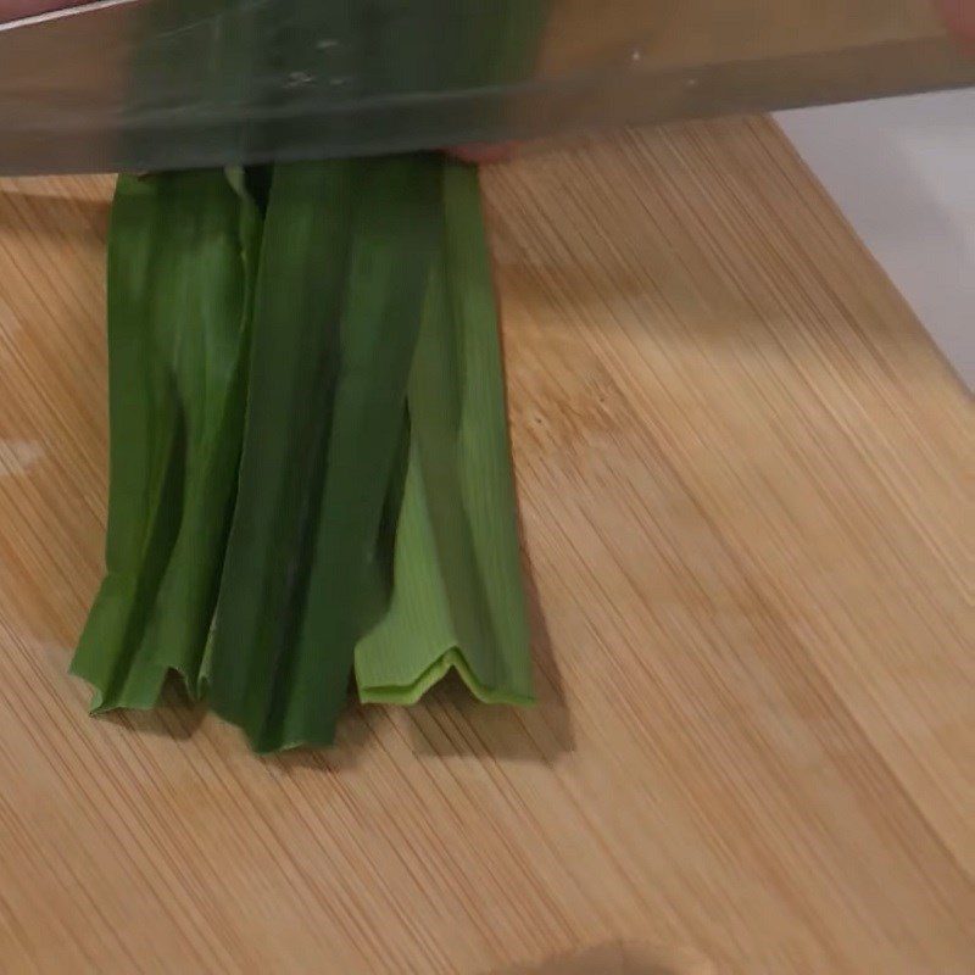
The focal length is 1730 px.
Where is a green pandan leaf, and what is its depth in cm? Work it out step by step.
Location: (321, 438)
Edge pixels: (267, 750), (365, 160)
Size in the image = sqrt((365 - 267)**2 + (750 - 160)**2) = 598 px
Actual size ~ 12.0 cm
Distance from the camera = focal length * actual size / size in the image = 1730 * 12.0 / 598 = 34.7 cm
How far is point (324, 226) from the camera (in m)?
0.347
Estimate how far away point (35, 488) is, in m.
0.364
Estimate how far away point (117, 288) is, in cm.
35.9
